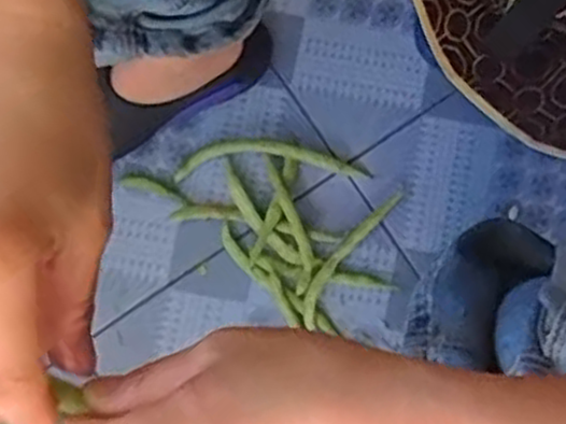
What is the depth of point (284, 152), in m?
0.771
